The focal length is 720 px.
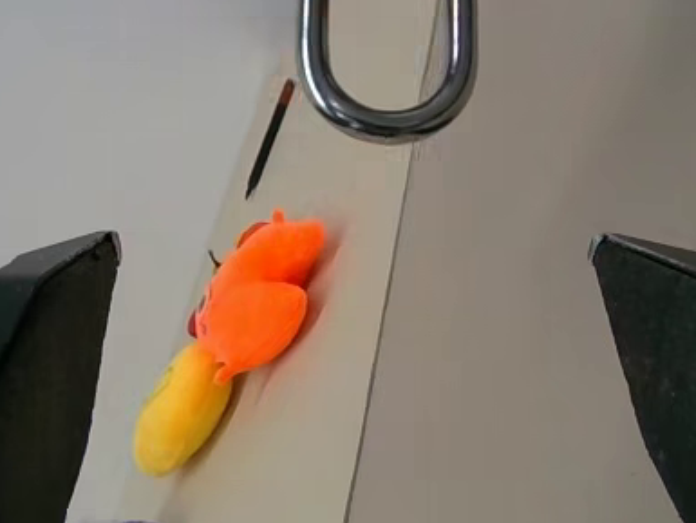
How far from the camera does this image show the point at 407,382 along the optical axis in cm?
27.1

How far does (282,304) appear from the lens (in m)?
0.379

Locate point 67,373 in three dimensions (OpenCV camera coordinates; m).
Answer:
(-0.032, 0.013, 0.080)

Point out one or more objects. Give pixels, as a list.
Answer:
- shackle [384,38]

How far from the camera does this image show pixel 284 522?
1.013ft

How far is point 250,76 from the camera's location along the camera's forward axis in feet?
2.673

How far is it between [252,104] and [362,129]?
0.732 m

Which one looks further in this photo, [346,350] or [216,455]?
[216,455]

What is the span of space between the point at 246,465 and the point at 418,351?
0.153 meters

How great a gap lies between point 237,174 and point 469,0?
65.8cm

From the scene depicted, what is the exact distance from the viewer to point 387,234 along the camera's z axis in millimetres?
345

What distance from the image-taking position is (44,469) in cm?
7.4

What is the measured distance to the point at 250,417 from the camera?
0.403 meters

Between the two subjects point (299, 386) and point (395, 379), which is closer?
point (395, 379)

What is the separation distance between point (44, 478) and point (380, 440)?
8.08 inches

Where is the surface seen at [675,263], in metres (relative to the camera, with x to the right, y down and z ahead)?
(0.039, 0.000, 0.088)

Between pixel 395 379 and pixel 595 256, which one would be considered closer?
pixel 595 256

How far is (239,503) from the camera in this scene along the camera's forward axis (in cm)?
36.6
